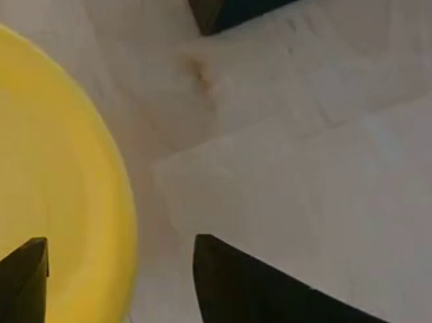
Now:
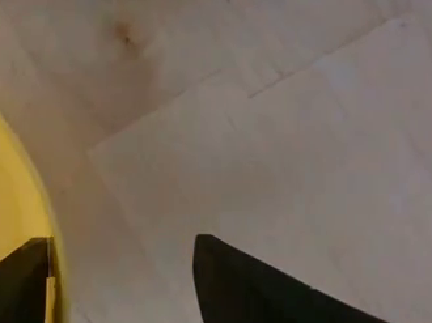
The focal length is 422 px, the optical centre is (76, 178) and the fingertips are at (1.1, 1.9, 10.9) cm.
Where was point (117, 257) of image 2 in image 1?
[163, 261]
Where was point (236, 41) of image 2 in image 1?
[292, 91]
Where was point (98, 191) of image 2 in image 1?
[156, 201]
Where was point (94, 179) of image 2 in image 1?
[154, 191]
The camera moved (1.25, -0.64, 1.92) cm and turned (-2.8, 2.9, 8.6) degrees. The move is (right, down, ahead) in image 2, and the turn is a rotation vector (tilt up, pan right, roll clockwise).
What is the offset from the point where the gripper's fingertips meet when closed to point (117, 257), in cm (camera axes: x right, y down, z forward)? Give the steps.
In image 1: (163, 261)
Lens distortion: small
Corrected for the turn = (163, 261) rotated by (2.8, -2.9, -8.6) degrees = (150, 227)
Shift in x = 150 − 117 = 33 px
Pixels from centre = 150 − 76 = 74 px
Depth = (focal length × move right − pixels from centre × move ahead) / shift = (422 × 1.25 − 74 × 1.92) / 33 = (527.5 − 142.08) / 33 = 385.42 / 33 = 11.7 cm
Right of the camera = (x − centre x) × depth / focal length = (117 − 76) × 11.7 / 422 = 1.1 cm
Down from the camera = (y − centre y) × depth / focal length = (257 − 178) × 11.7 / 422 = 2.2 cm
Offset = (right, down, depth) − fingertips = (1.1, 2.2, 11.7) − (1.1, 1.9, 10.9) = (0.0, 0.3, 0.8) cm
Would the fingertips close on that exact spot? maybe
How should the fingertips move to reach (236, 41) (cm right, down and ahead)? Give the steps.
In image 1: (292, 91)
Lens distortion: small
Corrected for the turn = (292, 91) rotated by (2.8, -2.9, -8.6) degrees = (252, 42)
Shift in x = 252 − 236 = 16 px
Pixels from centre = 252 − 76 = 176 px
Depth = (focal length × move right − pixels from centre × move ahead) / shift = (422 × 1.25 − 176 × 1.92) / 16 = (527.5 − 337.92) / 16 = 189.58 / 16 = 11.8 cm
Right of the camera = (x − centre x) × depth / focal length = (236 − 76) × 11.8 / 422 = 4.5 cm
Down from the camera = (y − centre y) × depth / focal length = (41 − 178) × 11.8 / 422 = -3.8 cm
Offset = (right, down, depth) − fingertips = (4.5, -3.8, 11.8) − (1.1, 1.9, 10.9) = (3.4, -5.7, 0.9) cm
Would the fingertips close on that exact spot? no
